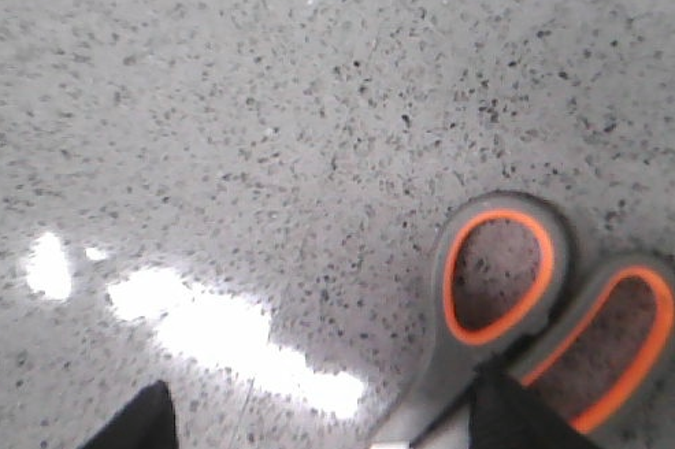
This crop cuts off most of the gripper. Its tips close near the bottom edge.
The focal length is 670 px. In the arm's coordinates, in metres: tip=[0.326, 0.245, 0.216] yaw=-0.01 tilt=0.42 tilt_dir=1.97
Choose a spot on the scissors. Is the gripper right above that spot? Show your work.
Scissors: at (421, 442)
Where the gripper would land: (385, 348)
Offset right in the picture ~ 0.010 m
Offset up in the picture ~ -0.029 m
Picture right, in the arm's axes = (cos(yaw), sin(yaw)) = (cos(-0.01), sin(-0.01)) = (1.000, -0.010)
Picture up, in the arm's axes = (-sin(yaw), cos(yaw)) = (0.010, 1.000)
Move = offset right * picture right + offset up * picture up = 0.010 * (1.000, -0.010) + (-0.029) * (0.010, 1.000) = (0.010, -0.029) m
Target = tip + move = (0.326, 0.245) + (0.010, -0.029) = (0.336, 0.216) m
Distance to move = sqrt(0.010**2 + (-0.029)**2) = 0.031 m
Lined up (within 0.02 m)? 0.031 >= 0.02, so no
